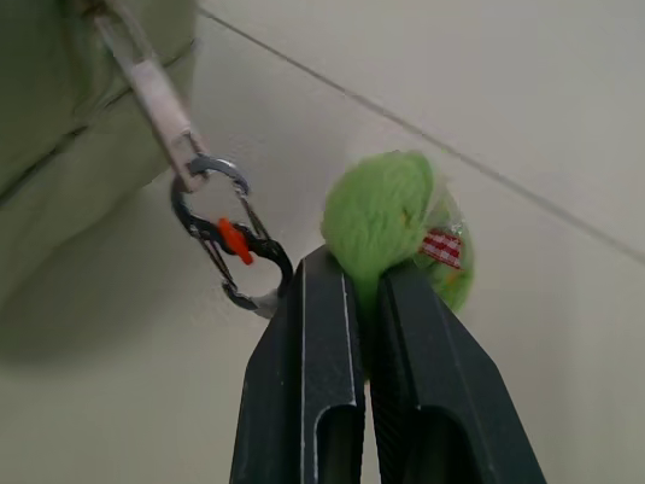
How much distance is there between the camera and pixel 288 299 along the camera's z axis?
0.072 metres

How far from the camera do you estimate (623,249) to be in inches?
9.98

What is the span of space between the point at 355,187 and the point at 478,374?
0.037 m

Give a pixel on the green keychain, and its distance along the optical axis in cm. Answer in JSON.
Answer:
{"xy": [385, 216], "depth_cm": 8.2}

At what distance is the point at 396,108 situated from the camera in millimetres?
256

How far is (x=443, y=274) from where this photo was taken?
98 millimetres

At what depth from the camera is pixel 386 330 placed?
7.0 centimetres

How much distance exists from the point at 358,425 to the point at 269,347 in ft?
0.052

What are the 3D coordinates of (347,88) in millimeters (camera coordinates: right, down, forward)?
(13, -81, 250)

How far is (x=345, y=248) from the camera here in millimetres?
79

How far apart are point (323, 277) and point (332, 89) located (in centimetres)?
19.0

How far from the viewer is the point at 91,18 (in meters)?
0.096

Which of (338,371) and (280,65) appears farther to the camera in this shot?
(280,65)

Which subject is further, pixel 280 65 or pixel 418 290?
pixel 280 65

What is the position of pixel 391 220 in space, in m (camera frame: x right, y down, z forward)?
(0.012, -0.004, 0.082)

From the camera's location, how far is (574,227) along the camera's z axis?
9.86 inches

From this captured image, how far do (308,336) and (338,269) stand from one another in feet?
0.050

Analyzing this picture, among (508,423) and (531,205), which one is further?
(531,205)
